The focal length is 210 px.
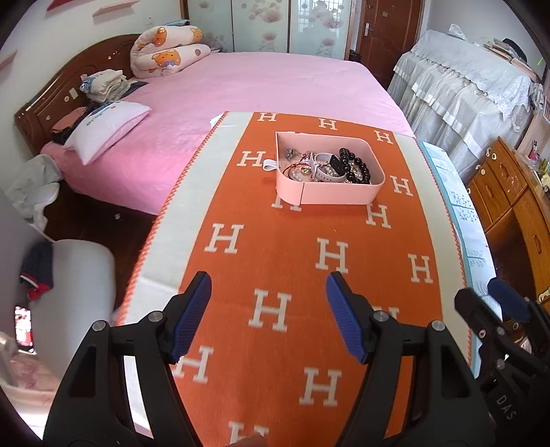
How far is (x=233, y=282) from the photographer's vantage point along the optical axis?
253 mm

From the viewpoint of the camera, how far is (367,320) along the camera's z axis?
7.2cm

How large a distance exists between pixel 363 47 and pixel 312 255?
351.7 centimetres

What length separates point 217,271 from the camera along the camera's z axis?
0.856 feet

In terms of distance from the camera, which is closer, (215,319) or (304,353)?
(304,353)

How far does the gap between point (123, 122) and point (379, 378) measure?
1004 millimetres

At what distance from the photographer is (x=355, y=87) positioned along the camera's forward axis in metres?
1.025

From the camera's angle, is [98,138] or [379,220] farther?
[98,138]

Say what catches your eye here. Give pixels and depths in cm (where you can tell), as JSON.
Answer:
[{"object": "white pillow", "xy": [107, 127], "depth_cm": 61.4}, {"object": "pink bed", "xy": [241, 86], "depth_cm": 95.6}, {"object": "white stool", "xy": [83, 268]}, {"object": "orange H-patterned cloth", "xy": [275, 261], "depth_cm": 27.0}, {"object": "pink box", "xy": [330, 194], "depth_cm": 30.7}, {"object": "black bead bracelet", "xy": [358, 165]}]

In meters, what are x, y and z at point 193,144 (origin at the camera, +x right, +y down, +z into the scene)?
(-0.255, -0.239, 0.646)

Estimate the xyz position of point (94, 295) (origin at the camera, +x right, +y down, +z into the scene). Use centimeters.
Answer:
(-46.4, 20.9, 39.0)

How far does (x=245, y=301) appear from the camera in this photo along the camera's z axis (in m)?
0.239

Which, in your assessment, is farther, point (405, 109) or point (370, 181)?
point (405, 109)

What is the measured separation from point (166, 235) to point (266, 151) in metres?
0.244

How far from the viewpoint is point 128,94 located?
42.36 inches

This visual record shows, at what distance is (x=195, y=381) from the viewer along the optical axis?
0.176 m

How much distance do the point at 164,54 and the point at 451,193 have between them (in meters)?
1.932

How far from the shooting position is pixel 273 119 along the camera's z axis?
484 mm
